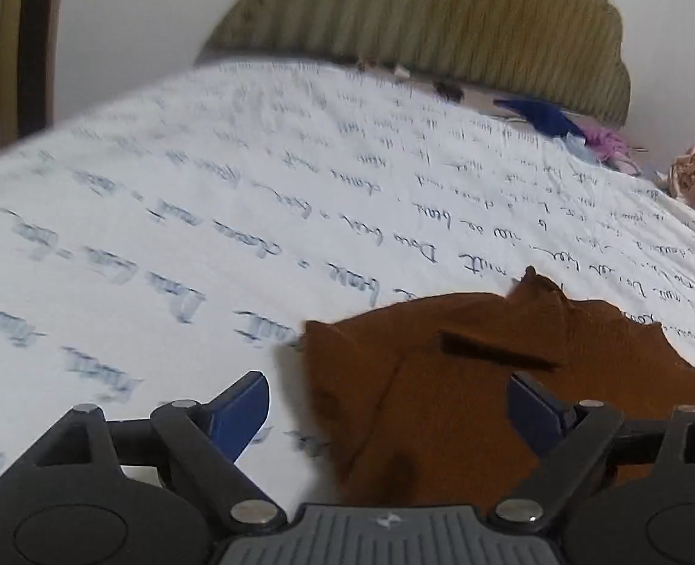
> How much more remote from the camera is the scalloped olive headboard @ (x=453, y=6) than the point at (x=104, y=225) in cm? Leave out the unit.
93.3
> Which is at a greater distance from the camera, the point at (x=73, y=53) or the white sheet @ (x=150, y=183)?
point at (x=73, y=53)
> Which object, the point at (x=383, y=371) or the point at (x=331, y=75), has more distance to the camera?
point at (x=331, y=75)
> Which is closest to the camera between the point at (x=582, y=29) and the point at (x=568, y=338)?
point at (x=568, y=338)
